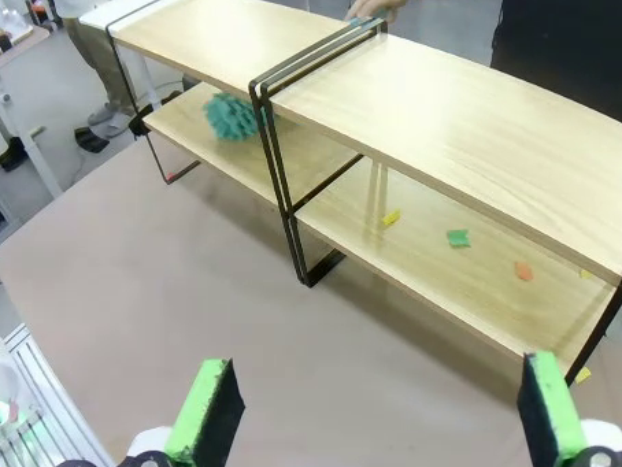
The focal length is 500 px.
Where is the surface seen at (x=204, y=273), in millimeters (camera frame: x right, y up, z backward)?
(-179, -66, -819)

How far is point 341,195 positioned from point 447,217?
145mm

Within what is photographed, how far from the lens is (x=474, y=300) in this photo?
527mm

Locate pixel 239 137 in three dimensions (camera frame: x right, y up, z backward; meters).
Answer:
(-0.116, 0.153, -0.777)

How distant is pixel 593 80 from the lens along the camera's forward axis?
2.357ft

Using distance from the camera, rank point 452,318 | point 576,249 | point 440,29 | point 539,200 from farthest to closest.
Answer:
point 440,29
point 452,318
point 539,200
point 576,249

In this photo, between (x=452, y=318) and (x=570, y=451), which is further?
(x=452, y=318)

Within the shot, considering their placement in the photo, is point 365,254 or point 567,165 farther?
point 365,254

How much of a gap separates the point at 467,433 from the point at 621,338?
959mm

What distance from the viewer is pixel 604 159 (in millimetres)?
400

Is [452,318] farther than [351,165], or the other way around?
[351,165]

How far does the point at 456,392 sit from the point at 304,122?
0.40m

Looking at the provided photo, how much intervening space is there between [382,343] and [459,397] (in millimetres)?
135

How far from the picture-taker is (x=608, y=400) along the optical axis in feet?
1.81

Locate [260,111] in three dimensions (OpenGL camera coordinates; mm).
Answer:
(-57, 135, -538)

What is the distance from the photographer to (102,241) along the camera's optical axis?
35.62 inches

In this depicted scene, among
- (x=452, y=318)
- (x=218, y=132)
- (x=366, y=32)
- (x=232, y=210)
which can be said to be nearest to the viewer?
(x=452, y=318)

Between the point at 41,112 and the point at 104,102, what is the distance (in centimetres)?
54.8

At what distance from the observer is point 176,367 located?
2.311ft

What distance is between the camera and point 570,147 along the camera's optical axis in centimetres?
41.7

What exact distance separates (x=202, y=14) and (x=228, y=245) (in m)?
0.39

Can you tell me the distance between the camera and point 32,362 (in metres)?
0.91

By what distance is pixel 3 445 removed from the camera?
0.77 meters
